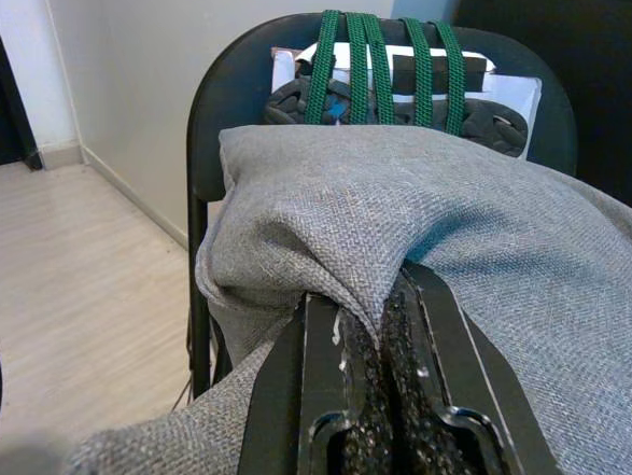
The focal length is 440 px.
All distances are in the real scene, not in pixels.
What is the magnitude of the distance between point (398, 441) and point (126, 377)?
39.02 inches

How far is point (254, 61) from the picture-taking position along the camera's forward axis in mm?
415

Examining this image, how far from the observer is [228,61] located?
417 mm

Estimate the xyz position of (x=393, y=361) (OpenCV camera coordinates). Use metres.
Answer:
(0.013, 0.020, 0.072)

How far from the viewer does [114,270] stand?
3.762 ft

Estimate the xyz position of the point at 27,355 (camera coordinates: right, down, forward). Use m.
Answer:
(-0.613, 0.252, 0.943)

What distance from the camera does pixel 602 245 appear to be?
14.1cm

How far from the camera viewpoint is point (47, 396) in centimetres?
88.4

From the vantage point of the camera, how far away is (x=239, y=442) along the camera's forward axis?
0.244ft

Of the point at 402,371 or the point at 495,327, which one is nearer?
the point at 402,371

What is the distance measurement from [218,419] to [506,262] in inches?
3.04

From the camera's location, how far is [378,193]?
101mm

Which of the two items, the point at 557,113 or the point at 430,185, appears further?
the point at 557,113

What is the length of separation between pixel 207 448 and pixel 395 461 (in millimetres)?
31

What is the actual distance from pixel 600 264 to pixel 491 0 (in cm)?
54.8

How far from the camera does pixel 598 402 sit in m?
0.09

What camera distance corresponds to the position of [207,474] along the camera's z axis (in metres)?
0.07

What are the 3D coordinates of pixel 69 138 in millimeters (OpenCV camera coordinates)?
(-780, -314, 1395)

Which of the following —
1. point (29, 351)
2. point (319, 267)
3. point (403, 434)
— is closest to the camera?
point (403, 434)

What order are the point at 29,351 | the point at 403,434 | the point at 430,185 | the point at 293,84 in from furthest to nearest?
the point at 29,351
the point at 293,84
the point at 430,185
the point at 403,434

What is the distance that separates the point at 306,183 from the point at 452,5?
1.969 ft

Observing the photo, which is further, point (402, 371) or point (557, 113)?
point (557, 113)
